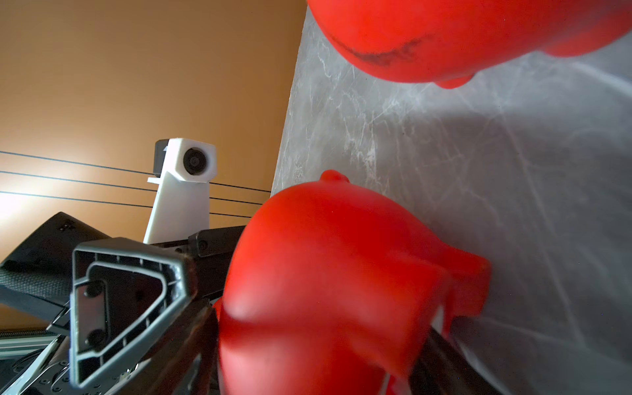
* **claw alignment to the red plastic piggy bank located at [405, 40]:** 0.03 meters to the right, 0.10 meters up
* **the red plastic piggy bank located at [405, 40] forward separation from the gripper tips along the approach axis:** 0.02 meters
